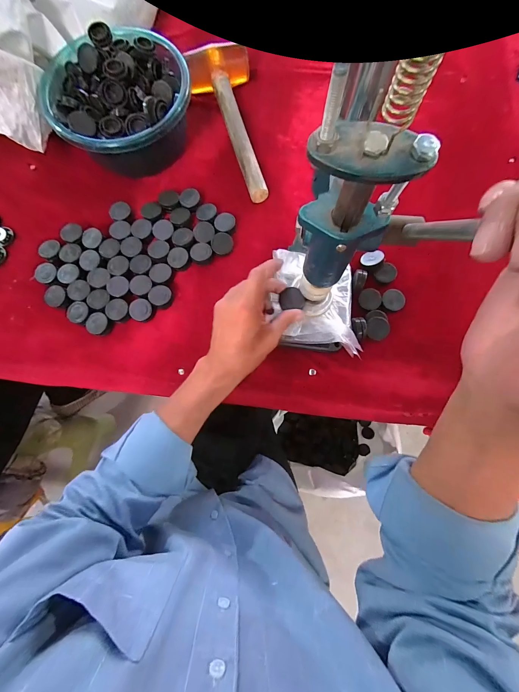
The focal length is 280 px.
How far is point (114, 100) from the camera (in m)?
0.397
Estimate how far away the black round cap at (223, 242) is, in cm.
43.5
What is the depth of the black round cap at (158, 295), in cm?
41.9
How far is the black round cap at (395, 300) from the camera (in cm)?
40.8
